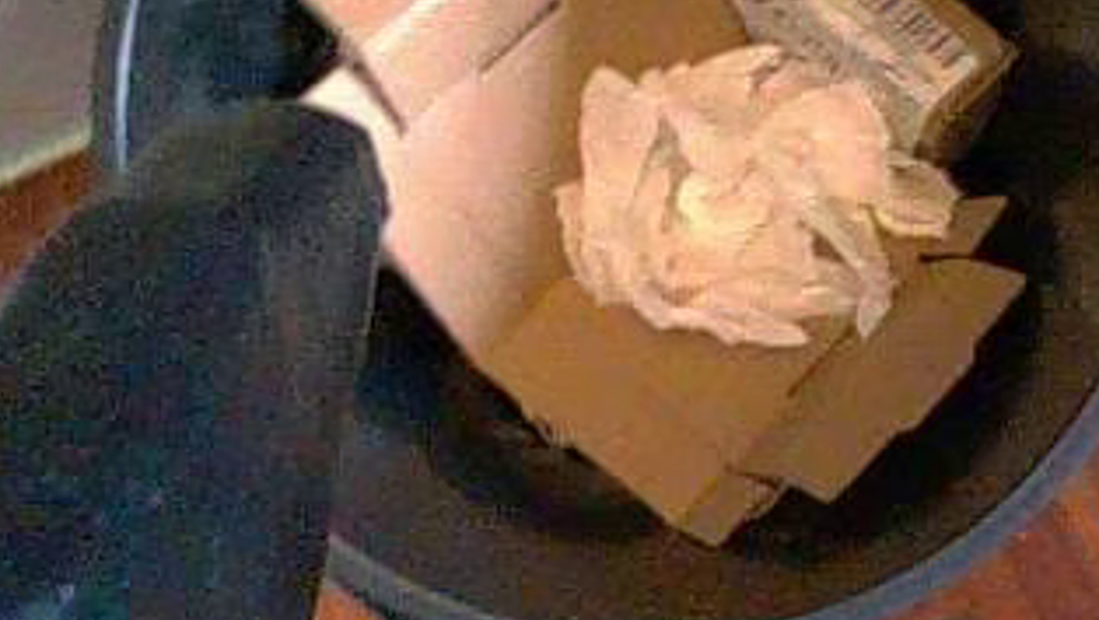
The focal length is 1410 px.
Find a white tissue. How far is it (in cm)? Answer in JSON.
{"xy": [740, 183], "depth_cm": 51.5}
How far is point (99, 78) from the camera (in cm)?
39.0
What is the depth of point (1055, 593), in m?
0.644
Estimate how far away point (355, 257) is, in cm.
9.3
